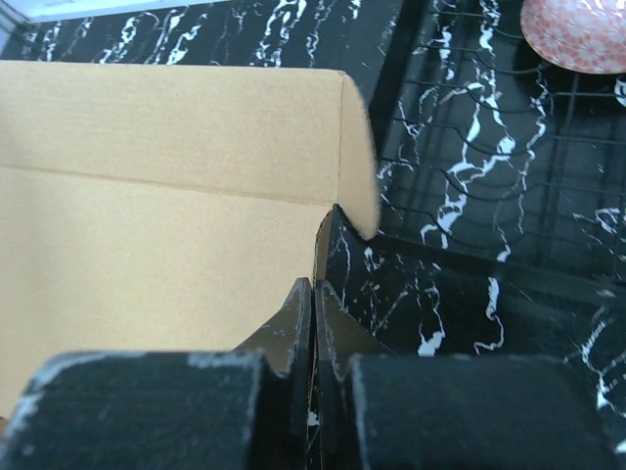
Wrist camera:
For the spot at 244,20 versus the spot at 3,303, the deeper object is the spot at 244,20.
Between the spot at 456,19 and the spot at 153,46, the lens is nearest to the spot at 456,19.
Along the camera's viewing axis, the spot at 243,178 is 19 cm out.
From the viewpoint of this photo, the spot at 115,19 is 53 cm away.
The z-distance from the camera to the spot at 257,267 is 19 cm.
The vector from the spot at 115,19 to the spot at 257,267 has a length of 53 cm.
